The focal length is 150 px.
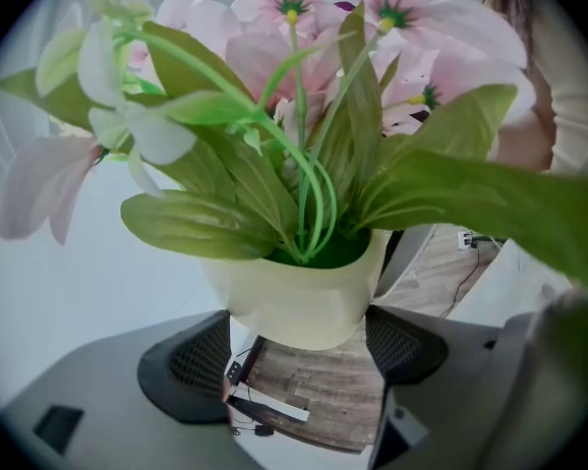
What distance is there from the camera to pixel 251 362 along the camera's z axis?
3.306ft

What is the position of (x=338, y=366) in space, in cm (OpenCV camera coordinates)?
(28.3, 85.4, 80.1)

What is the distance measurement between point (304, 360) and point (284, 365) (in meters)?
0.160

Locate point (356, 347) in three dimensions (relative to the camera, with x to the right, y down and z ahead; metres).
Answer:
(0.418, 0.761, 0.865)

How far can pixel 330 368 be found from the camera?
81.1 cm

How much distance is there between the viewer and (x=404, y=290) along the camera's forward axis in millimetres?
1029

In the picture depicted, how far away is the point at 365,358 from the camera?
775 mm

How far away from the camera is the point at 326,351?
3.047ft

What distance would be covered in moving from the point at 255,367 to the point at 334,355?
623mm

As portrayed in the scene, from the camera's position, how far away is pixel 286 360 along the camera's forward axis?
3.174 ft

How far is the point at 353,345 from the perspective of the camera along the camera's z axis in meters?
0.886

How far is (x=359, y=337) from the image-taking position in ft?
3.007

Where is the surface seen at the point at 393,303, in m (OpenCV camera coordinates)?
(0.747, 0.525, 0.994)

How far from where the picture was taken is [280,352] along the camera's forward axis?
1045 millimetres
